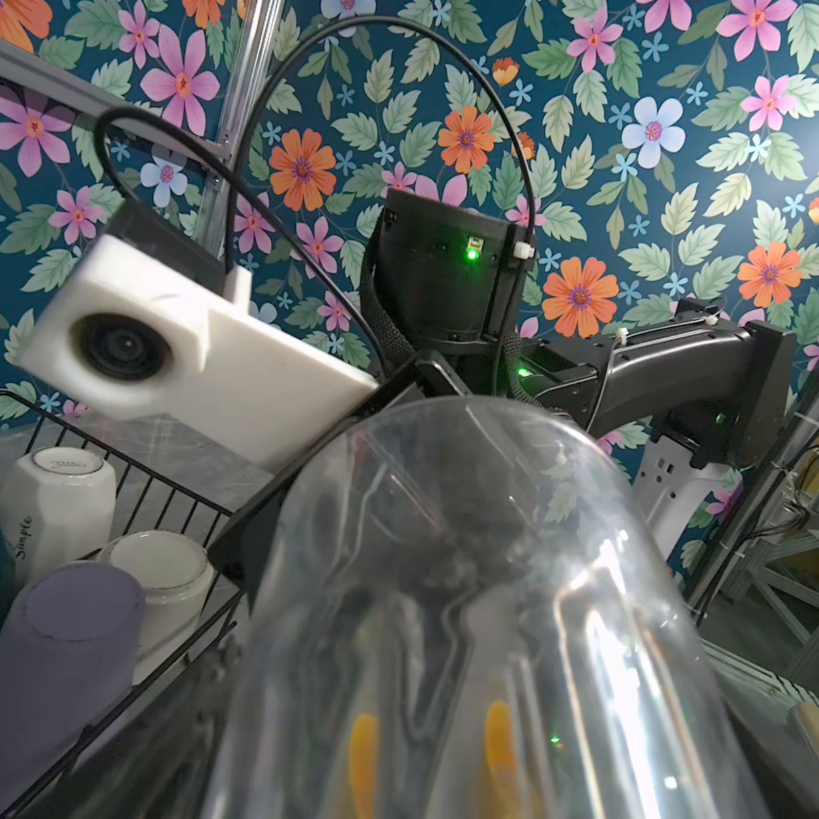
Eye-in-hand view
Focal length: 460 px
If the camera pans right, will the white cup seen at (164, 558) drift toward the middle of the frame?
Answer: No.
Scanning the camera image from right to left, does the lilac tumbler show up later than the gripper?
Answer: Yes.
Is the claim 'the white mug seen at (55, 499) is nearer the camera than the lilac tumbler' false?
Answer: Yes.
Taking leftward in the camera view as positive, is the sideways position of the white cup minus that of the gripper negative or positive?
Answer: Positive.
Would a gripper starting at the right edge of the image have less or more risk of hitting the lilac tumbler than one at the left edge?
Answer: Less.
